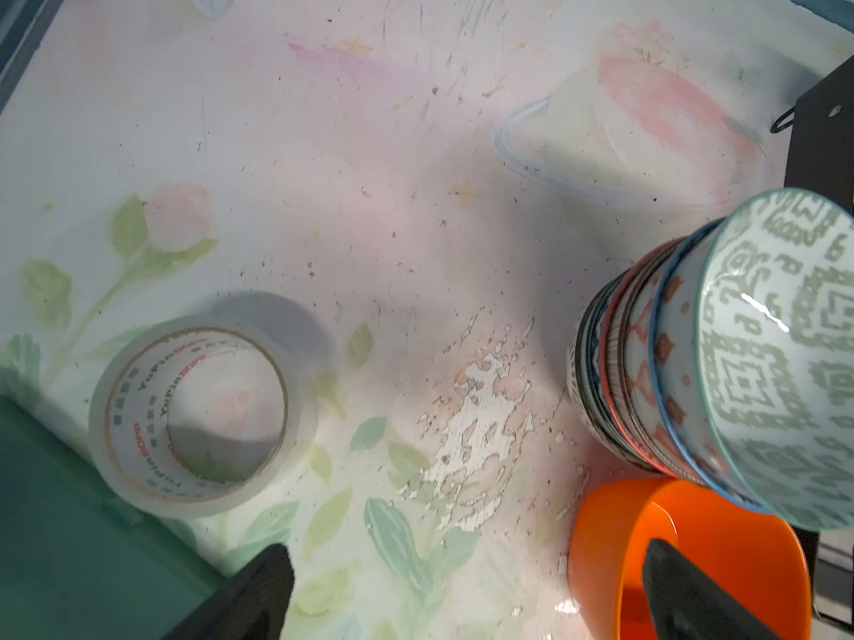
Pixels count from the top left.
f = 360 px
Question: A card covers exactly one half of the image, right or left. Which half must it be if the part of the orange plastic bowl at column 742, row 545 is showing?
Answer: left

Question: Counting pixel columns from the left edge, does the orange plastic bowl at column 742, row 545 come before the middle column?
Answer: no

